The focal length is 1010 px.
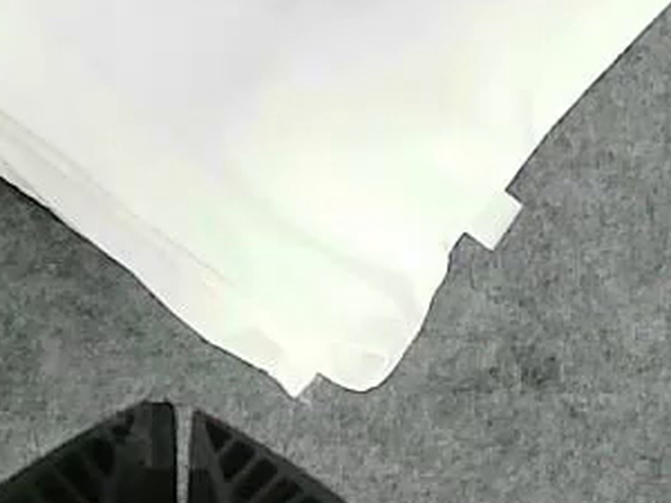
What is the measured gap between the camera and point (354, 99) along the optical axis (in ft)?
0.70

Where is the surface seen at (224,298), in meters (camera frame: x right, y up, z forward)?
(-0.024, -0.010, 0.216)

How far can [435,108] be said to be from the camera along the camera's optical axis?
22.2cm

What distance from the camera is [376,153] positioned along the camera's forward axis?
0.718ft

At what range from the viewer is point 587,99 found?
31.3 centimetres

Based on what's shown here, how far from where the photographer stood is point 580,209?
0.32 m

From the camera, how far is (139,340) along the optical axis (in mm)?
277

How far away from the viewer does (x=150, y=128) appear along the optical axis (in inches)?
7.88

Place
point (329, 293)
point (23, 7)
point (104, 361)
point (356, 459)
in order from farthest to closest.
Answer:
point (356, 459), point (104, 361), point (329, 293), point (23, 7)

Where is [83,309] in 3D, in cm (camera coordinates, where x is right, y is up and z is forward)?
(-6.9, -1.6, 27.0)

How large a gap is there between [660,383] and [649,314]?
0.03m

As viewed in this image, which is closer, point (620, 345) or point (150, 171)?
point (150, 171)

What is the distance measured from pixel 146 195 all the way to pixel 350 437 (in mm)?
132

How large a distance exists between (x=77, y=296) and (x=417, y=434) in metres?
0.12

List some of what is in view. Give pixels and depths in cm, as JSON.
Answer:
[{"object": "white shirt", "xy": [269, 3], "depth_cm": 20.6}]

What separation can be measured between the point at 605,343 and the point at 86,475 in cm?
24.5

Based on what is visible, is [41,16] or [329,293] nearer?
[41,16]

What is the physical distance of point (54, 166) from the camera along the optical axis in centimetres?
19.8
